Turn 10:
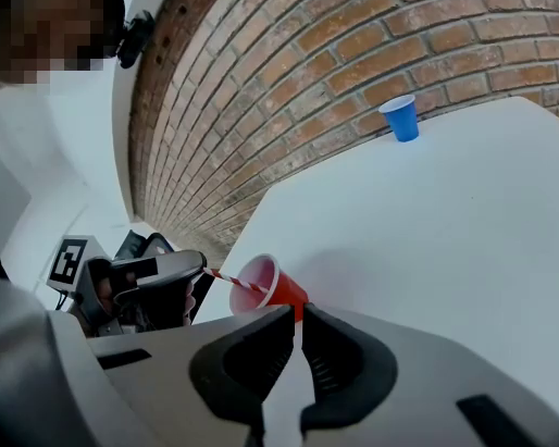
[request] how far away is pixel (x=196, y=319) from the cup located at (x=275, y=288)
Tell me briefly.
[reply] approx 354 mm
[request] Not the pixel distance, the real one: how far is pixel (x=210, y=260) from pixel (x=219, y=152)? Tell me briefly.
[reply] 1831 mm or so.
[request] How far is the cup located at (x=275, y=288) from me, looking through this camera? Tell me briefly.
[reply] Close to 164 mm.
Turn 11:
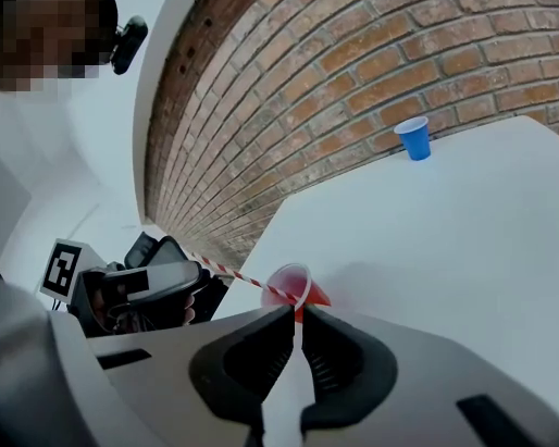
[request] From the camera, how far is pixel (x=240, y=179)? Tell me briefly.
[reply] Roughly 726 mm from the viewpoint.
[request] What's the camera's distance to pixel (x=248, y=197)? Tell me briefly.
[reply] Depth: 792 mm.
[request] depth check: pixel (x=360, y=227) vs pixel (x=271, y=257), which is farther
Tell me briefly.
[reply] Farther: pixel (x=271, y=257)
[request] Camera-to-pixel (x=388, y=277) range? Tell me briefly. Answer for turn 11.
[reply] 185 mm.
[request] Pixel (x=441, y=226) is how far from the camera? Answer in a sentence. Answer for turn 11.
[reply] Its depth is about 169 mm.
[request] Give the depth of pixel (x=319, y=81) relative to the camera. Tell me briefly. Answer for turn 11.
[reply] 329 mm.
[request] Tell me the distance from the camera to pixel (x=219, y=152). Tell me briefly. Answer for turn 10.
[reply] Maybe 615 mm.
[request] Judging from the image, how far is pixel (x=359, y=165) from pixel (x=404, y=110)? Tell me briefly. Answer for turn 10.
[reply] Around 147 mm, point to point.
